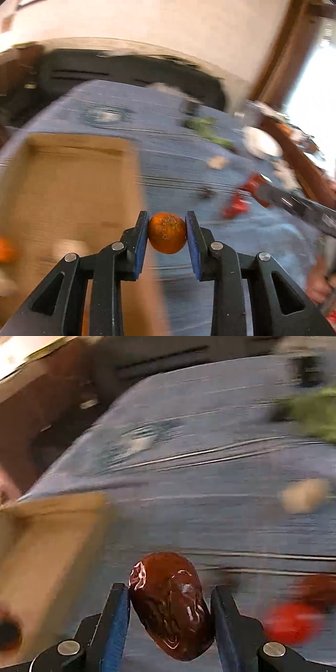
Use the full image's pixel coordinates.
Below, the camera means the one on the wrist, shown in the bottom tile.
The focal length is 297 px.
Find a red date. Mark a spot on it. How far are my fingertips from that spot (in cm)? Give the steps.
Where the fingertips would meet: at (169, 596), depth: about 12.9 cm
Red date: at (172, 605), depth: about 10.4 cm
Ahead = object depth - fingertip depth = 10.4 - 12.9 = -2.5 cm
Right of the fingertips: about 0.1 cm
Down from the fingertips: about -0.4 cm
Distance = sqrt(ahead^2 + right^2 + down^2) = sqrt((-2.5)^2 + 0.1^2 + (-0.4)^2) = 2.5 cm
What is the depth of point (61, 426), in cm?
152.5
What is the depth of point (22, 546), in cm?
38.5
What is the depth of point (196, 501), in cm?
31.8
